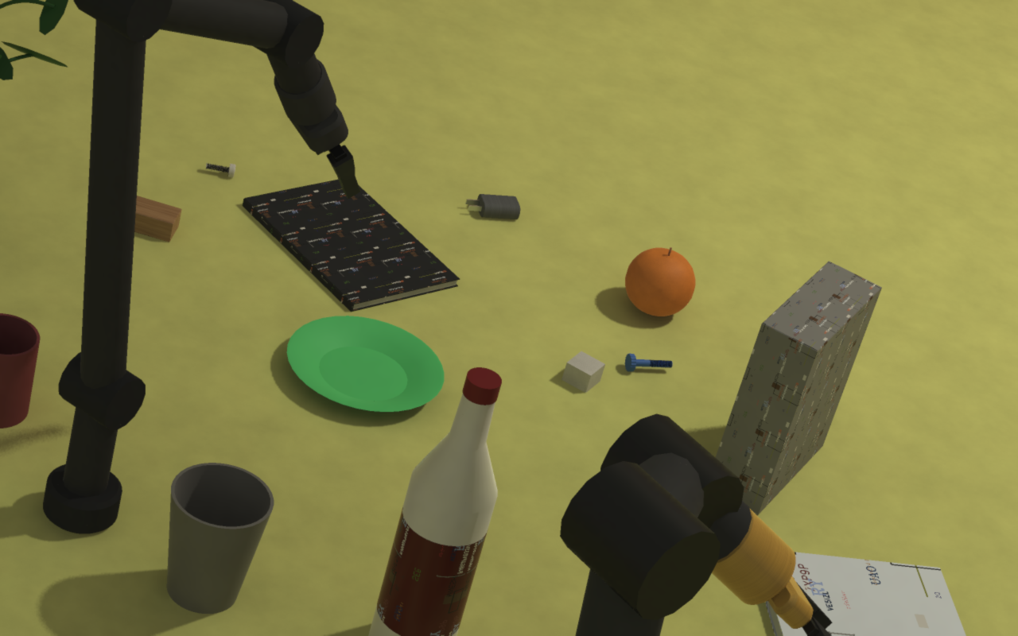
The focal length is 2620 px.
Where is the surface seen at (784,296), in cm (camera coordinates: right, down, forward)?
(31.4, -2.4, 299.1)

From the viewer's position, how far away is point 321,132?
2.367 m

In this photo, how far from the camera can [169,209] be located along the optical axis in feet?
9.181

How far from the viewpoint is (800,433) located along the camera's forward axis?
103.44 inches

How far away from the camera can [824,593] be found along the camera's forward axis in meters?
2.523

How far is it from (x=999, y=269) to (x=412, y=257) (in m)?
0.759

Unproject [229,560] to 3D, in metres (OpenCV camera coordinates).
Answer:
(-0.243, 0.211, 2.276)

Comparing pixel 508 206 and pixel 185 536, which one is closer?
pixel 185 536

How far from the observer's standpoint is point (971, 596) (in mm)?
2601

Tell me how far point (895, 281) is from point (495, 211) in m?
0.487

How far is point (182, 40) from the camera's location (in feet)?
10.356

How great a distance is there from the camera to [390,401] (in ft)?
8.628

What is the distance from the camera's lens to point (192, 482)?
7.584 ft

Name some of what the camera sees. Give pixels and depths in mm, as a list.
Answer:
- block (156,219): 2778 mm
- bottle (442,523): 2220 mm

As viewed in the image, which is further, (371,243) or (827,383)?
(371,243)

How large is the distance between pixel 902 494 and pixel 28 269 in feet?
3.055

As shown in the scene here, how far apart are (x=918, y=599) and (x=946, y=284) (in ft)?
2.111

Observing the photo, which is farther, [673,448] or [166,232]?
[166,232]
